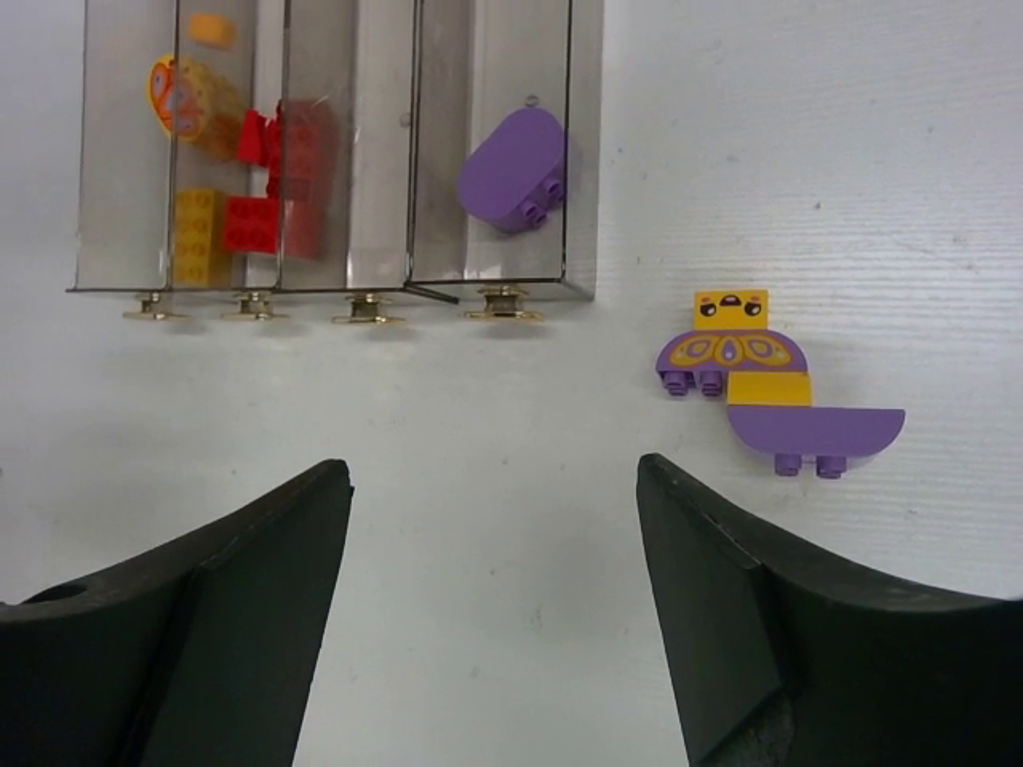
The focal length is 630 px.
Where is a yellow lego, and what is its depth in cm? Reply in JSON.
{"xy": [720, 310], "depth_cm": 28.3}
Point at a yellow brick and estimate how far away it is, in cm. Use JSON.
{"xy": [758, 387], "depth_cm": 25.5}
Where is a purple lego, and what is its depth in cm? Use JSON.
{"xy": [513, 176], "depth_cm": 31.6}
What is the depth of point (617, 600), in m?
0.333
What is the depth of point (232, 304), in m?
0.420
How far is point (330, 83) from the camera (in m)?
0.368
